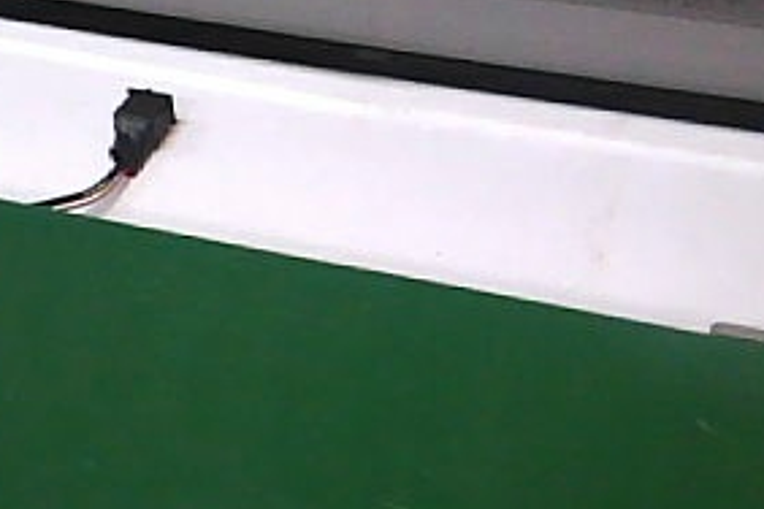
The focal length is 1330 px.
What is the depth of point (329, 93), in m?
0.572
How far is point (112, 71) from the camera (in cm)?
59.6
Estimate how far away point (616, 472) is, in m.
0.346
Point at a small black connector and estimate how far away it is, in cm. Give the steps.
Position in the image: (144, 115)
Opposite edges: (113, 164), (162, 92)
Size in the image = √((162 − 113)² + (164 − 92)²) = 87 px
Physical size ≈ 3.8 cm
Depth = focal length × physical size ÷ size in the image = 1330 × 3.8 ÷ 87 = 58.1 cm
